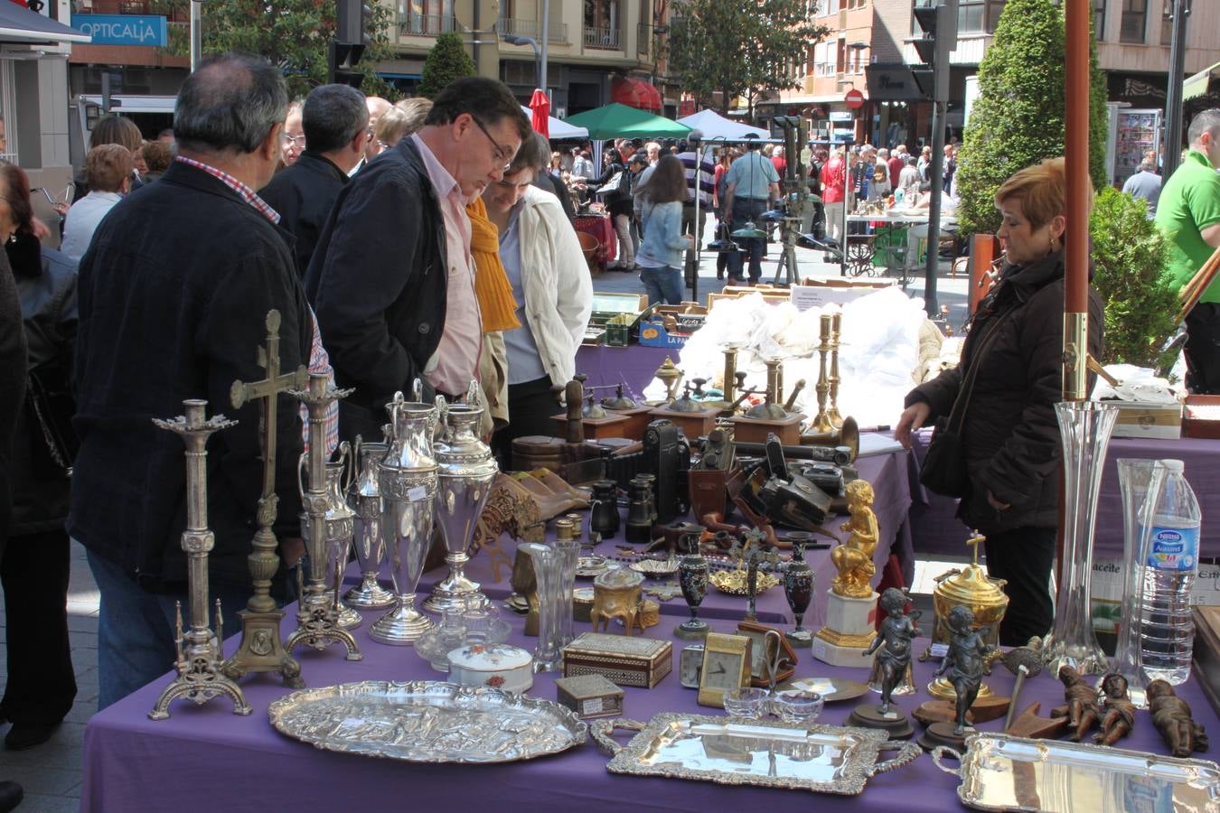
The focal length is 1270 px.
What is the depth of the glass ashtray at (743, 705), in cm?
200.6
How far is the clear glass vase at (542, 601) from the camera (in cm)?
224.2
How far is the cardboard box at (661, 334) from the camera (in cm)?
659.8
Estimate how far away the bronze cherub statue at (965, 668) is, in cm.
191.1
